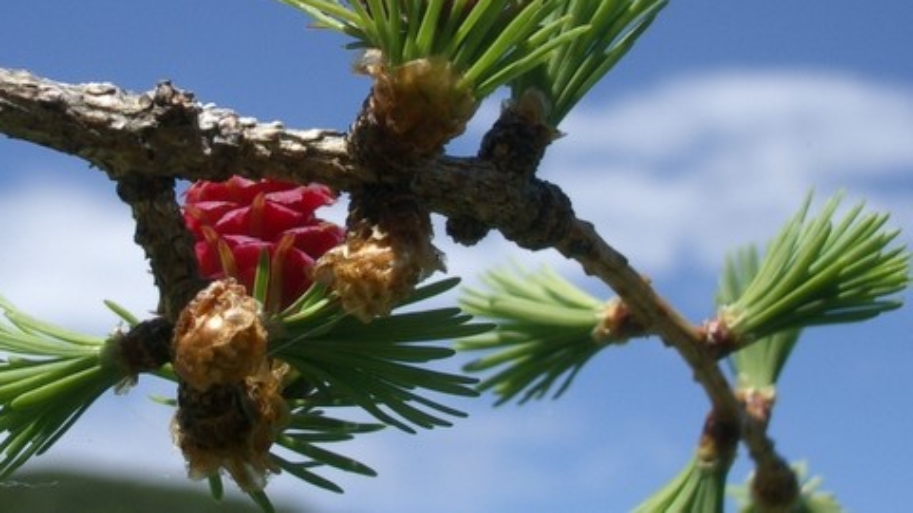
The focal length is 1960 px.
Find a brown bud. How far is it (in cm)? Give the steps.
Pixel: (232, 428)
Edges: (188, 464), (285, 369)
Apparent span = √((285 - 188)² + (464 - 369)²) = 136 px
Actual span ≈ 1.1 cm
Depth = focal length × actual span / apparent span = 1960 × 1.1 / 136 = 15.9 cm
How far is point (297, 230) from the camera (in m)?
0.156
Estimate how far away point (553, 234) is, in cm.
16.5
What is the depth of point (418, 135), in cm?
15.0
